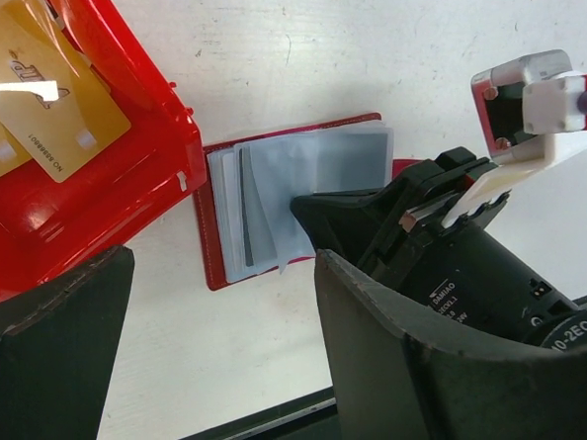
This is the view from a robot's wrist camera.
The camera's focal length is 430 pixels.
1. A hand reaching in from which edge of the photo is less likely to knock the gold credit card seen at (x=18, y=63), right or left?
right
2. If the gripper must move toward the gold credit card seen at (x=18, y=63), should it shift right or left in this view?
left
